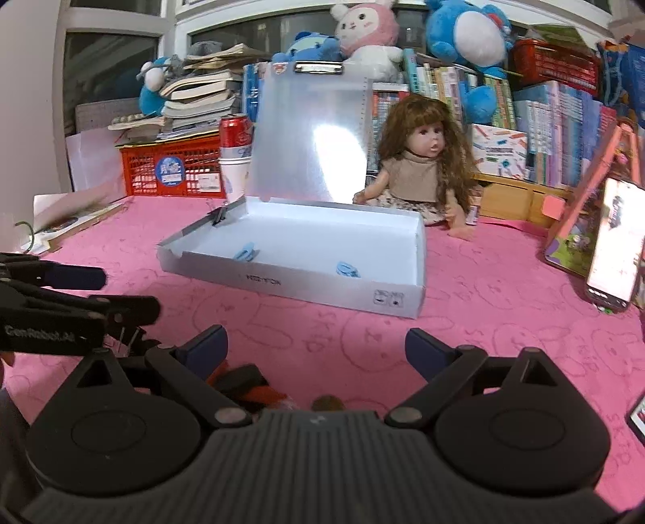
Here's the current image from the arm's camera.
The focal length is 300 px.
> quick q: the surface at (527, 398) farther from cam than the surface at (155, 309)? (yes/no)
no
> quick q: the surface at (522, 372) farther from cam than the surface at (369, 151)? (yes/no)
no
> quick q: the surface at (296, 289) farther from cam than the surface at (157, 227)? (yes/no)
no
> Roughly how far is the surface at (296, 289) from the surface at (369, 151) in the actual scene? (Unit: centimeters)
approximately 36.2cm
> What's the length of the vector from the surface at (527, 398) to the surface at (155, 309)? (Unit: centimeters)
approximately 20.3cm
